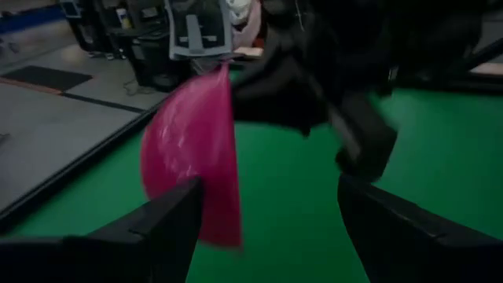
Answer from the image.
Which way should you move, and how far in each direction, so you point directly at the pink bowl near (196, 157) (m)? Answer in a sentence.

Along its own axes, the gripper should go toward the pink bowl near (196, 157) by 0.034m left and 0.013m up.

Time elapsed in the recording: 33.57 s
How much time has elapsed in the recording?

33.57 s

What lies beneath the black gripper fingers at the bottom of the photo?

A flat green surface

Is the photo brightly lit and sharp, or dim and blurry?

Dim and blurry

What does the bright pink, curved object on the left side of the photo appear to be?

It appears to be a bowl or similar dish, tilted on its side.

